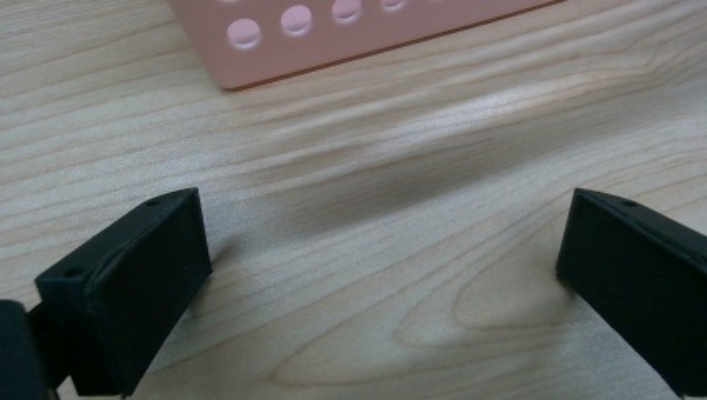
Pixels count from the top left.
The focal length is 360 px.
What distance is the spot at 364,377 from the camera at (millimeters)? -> Its depth is about 85 mm.
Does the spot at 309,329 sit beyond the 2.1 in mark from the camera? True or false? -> True.
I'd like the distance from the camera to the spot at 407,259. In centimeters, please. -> Looks like 9.7 cm.
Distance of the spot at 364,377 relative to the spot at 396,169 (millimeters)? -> Around 57 mm.
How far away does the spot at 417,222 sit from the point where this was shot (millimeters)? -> I'd say 101 mm.
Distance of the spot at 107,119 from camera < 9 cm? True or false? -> False.
